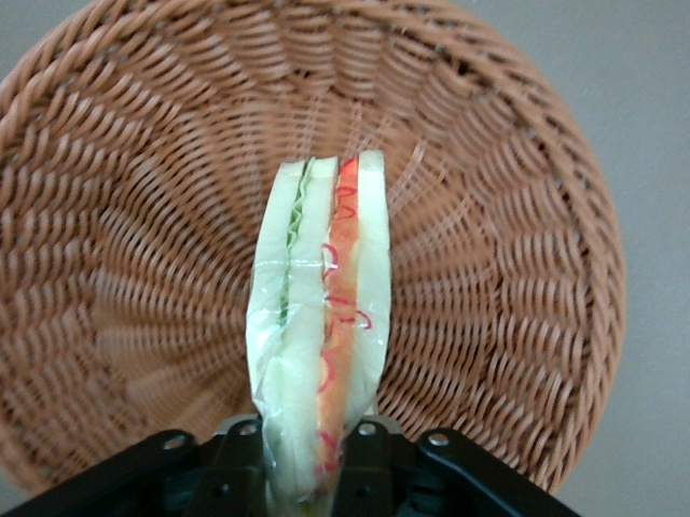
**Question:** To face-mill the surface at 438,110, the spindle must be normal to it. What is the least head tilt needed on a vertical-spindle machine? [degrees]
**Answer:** 60

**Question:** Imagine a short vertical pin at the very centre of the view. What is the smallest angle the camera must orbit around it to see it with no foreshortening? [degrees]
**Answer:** 81

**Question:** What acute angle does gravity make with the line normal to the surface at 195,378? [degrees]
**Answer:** 3

